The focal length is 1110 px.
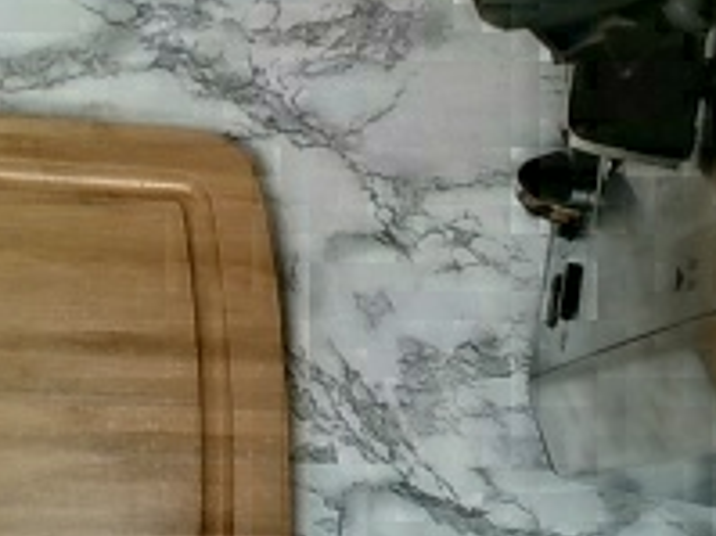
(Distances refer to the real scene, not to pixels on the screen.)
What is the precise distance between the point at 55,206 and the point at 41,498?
86 millimetres

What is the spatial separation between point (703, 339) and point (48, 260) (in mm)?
202

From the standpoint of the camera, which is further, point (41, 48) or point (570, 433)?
point (41, 48)

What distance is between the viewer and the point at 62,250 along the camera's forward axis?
13.35 inches

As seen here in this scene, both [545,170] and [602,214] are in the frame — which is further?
[545,170]

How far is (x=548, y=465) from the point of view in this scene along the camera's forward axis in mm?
357

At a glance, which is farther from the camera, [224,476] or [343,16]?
[343,16]

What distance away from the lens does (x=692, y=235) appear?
22.6 cm

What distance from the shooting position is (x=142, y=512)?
32.6cm

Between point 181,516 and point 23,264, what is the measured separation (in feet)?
0.291

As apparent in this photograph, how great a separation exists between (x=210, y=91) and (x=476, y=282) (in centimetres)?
10.9

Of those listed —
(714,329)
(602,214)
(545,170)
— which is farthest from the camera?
(545,170)

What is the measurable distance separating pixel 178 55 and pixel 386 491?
159 millimetres

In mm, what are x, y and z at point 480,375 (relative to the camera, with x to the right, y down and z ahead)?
(40, 35, 361)

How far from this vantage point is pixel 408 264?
366 millimetres

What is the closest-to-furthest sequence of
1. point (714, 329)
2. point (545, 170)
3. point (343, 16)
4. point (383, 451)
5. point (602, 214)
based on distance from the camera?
point (714, 329)
point (602, 214)
point (545, 170)
point (383, 451)
point (343, 16)

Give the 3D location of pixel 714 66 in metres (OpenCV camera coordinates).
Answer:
(0.075, -0.042, 0.230)

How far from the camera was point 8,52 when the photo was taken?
0.369 m

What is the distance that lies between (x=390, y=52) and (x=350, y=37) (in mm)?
14

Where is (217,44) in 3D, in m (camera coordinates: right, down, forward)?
(-0.047, -0.075, 0.376)

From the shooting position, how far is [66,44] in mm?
372

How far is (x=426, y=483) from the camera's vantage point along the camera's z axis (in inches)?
13.89

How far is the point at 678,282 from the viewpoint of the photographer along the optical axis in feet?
0.747
